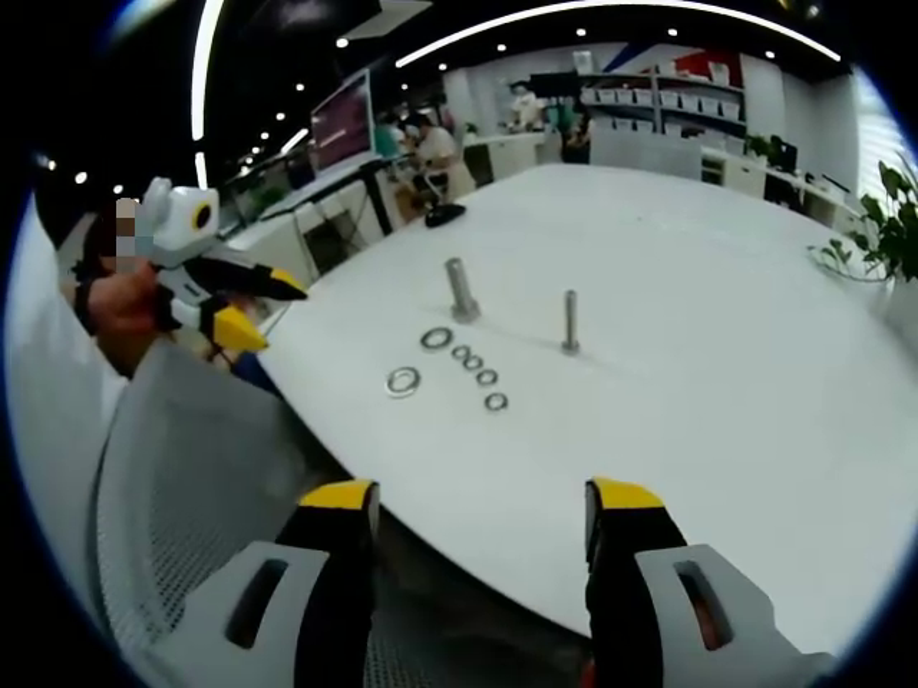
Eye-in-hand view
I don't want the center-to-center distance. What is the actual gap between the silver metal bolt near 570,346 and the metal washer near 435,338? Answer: Roughly 11.5 centimeters.
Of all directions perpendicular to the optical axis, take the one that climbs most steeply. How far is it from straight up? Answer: Roughly 39 deg.
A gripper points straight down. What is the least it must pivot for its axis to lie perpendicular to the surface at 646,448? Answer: Roughly 0 deg.
